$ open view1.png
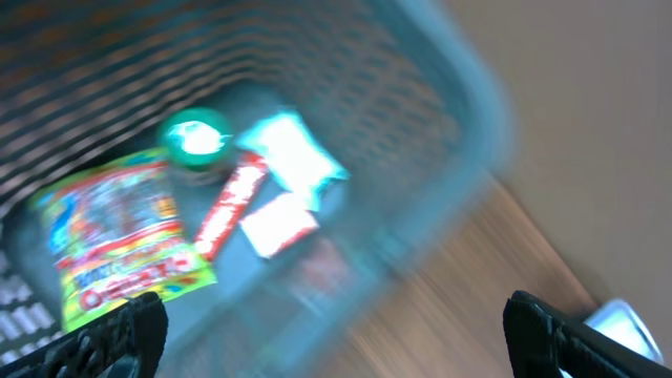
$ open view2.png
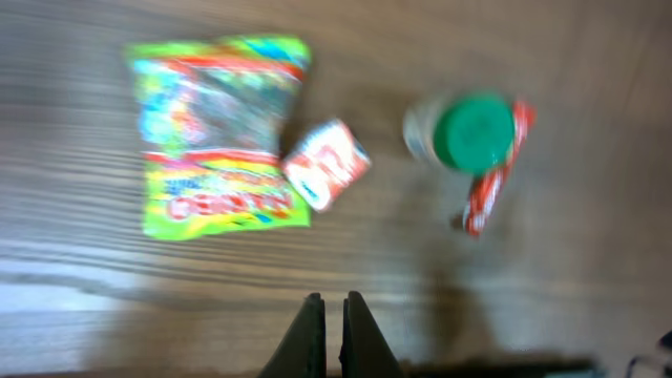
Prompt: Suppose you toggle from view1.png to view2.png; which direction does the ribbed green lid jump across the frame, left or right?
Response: right

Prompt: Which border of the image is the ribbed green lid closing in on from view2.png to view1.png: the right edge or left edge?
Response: left edge

